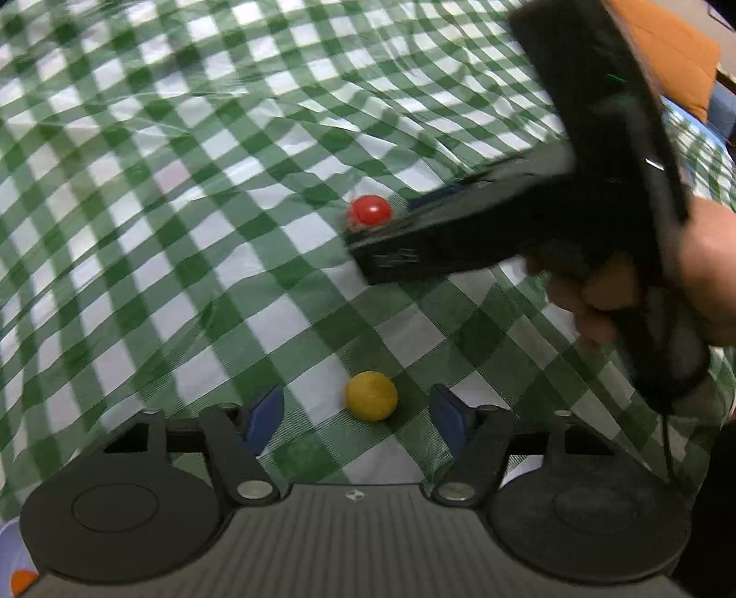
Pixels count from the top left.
the small round matt yellow fruit located at 371,397 width, estimated (mm):
27
the green checked cloth located at 185,150 depth value (mm):
310
real distance the red fruit located at 369,210 to the green checked cloth located at 185,150 (mm):
231
